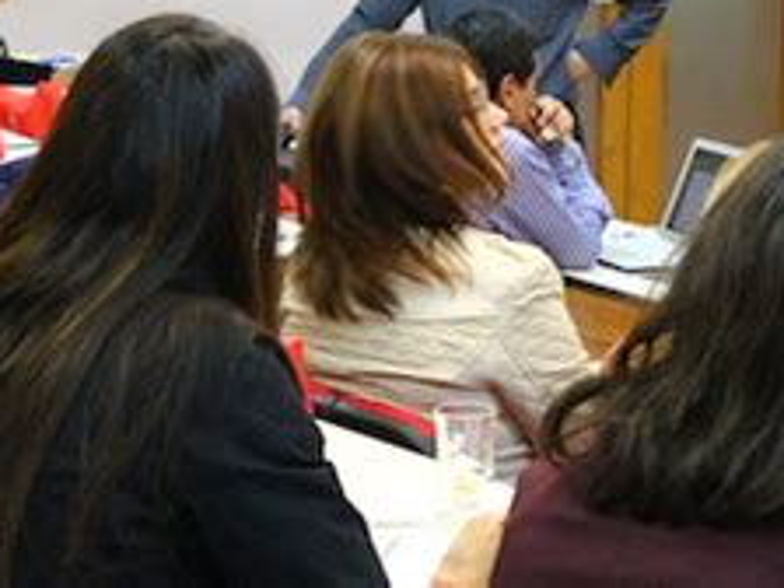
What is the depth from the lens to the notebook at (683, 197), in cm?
469.1
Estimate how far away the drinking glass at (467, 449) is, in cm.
287.3
